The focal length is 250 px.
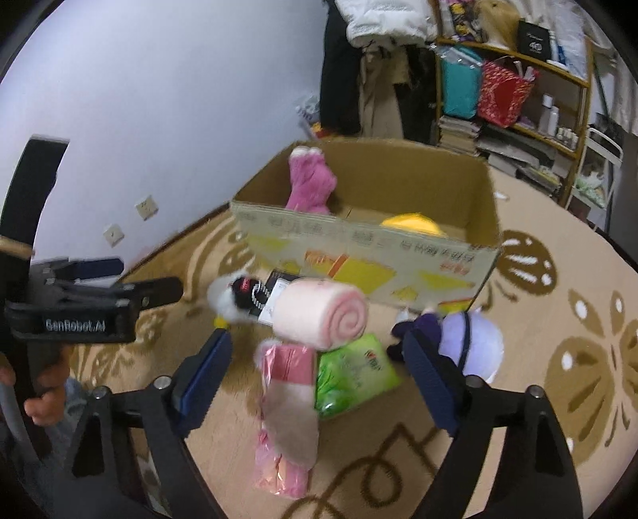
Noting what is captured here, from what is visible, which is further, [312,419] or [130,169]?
[130,169]

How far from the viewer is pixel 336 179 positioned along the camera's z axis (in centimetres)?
32.2

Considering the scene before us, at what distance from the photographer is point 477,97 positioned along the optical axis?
2.147ft

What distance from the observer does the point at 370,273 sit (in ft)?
0.715

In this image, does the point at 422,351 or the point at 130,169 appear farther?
the point at 130,169

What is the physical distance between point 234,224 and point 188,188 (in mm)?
796

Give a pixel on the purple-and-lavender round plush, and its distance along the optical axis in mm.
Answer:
(475, 339), 162 mm

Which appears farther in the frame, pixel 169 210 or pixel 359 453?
pixel 169 210

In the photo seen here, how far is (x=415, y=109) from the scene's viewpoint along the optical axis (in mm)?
943

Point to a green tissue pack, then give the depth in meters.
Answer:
(353,373), 0.183 meters

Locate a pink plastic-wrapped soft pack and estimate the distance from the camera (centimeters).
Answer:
(285, 399), 15.7 centimeters

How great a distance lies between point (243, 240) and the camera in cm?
36.9

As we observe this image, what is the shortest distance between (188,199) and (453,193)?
3.623ft

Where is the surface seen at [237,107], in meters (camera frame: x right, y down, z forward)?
(-0.365, -0.710, 0.901)

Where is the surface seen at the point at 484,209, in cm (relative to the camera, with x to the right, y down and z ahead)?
(16.4, -5.5, 19.8)

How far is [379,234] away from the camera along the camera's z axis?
17.2cm

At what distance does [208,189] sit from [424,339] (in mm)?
1185

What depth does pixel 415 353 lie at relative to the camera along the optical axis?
91 mm

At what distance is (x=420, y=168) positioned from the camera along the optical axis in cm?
25.5

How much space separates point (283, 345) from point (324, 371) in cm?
4.1
